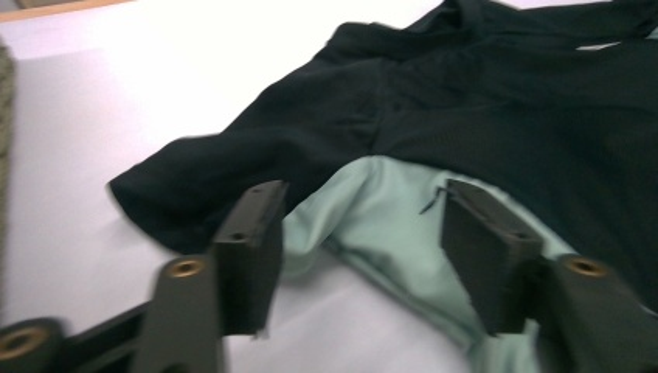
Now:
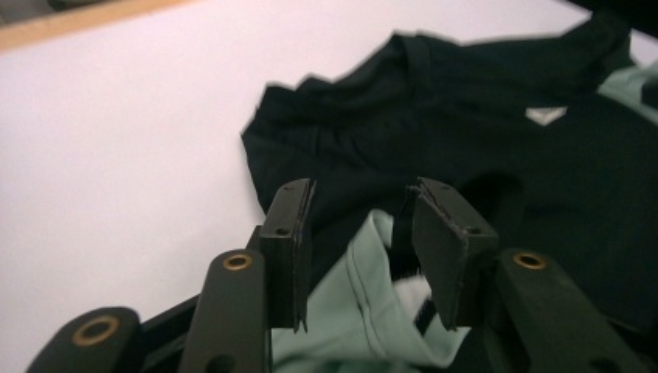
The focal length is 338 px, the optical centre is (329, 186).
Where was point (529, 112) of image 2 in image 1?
[582, 48]
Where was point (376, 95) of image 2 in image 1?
[434, 36]
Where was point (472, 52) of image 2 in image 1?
[521, 13]
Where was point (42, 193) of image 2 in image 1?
[144, 94]
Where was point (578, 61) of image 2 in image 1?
[627, 21]
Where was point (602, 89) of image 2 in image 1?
[652, 36]
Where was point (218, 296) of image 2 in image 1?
on the gripper
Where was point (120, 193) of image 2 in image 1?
[209, 97]
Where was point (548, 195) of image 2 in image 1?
[603, 105]
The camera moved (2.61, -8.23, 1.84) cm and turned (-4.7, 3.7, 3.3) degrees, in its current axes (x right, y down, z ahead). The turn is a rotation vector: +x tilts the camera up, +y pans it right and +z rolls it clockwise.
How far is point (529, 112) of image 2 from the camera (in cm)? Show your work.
Same point in image 1: (582, 48)
Lens distortion: small
Corrected for the turn = (582, 48) rotated by (4.7, -3.7, -3.3) degrees = (549, 8)
Parallax in y = 8 - 112 = -104 px
Pixels from centre = 8 - 186 = -178 px
Depth = (focal length * move down - pixels from centre * move ahead) / parallax = (338 * (-8.23) - (-178) * 1.84) / (-104) = (-2781.74 - (-327.52)) / (-104) = -2454.22 / (-104) = 23.6 cm
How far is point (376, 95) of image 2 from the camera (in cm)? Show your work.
Same point in image 1: (434, 36)
Lens distortion: small
Corrected for the turn = (434, 36) rotated by (4.7, -3.7, -3.3) degrees = (405, -1)
Parallax in y = -1 - 95 = -96 px
Pixels from centre = -1 - 186 = -187 px
Depth = (focal length * move down - pixels from centre * move ahead) / parallax = (338 * (-8.23) - (-187) * 1.84) / (-96) = (-2781.74 - (-344.08)) / (-96) = -2437.66 / (-96) = 25.4 cm
